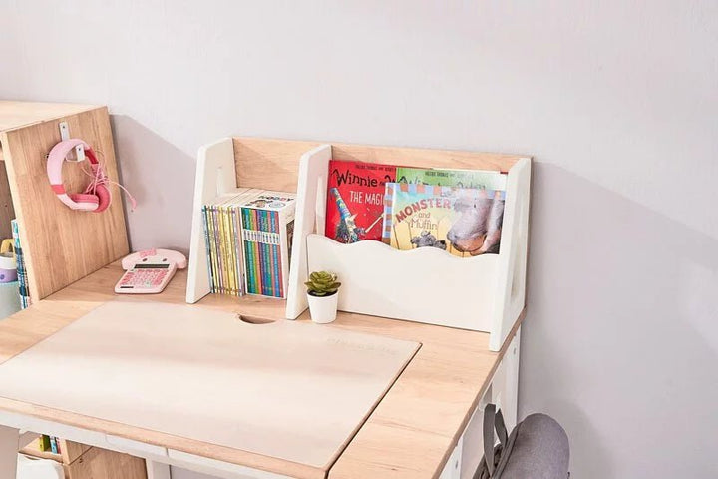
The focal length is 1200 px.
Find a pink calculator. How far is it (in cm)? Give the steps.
Position in the image: (149, 271)
Opposite edges: (115, 286), (183, 255)
Size in pixels = sqrt((183 - 115)**2 + (286 - 255)**2) = 75 px
Real size ~ 16.9 cm
Depth = focal length * real size / size in pixels = 1200 * 16.9 / 75 = 270.4 cm
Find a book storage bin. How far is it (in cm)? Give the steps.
Position in the image: (375, 260)
Opposite edges: (195, 183), (525, 281)
Size in pixels = sqrt((525 - 195)**2 + (281 - 183)**2) = 344 px
Real size ~ 69.9 cm
Depth = focal length * real size / size in pixels = 1200 * 69.9 / 344 = 243.8 cm
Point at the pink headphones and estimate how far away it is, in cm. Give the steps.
Position in the image: (93, 190)
Opposite edges: (55, 145), (101, 211)
Size in pixels = sqrt((101 - 55)**2 + (211 - 145)**2) = 80 px
Real size ~ 17.9 cm
Depth = focal length * real size / size in pixels = 1200 * 17.9 / 80 = 268.5 cm
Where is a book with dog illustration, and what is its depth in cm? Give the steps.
Position in the image: (443, 218)
Opposite edges: (384, 213), (501, 223)
Size in pixels = sqrt((501 - 384)**2 + (223 - 213)**2) = 117 px
Real size ~ 23.7 cm
Depth = focal length * real size / size in pixels = 1200 * 23.7 / 117 = 243.1 cm
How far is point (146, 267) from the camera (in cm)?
270.9
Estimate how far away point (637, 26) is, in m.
2.267
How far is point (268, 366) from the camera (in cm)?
227.2
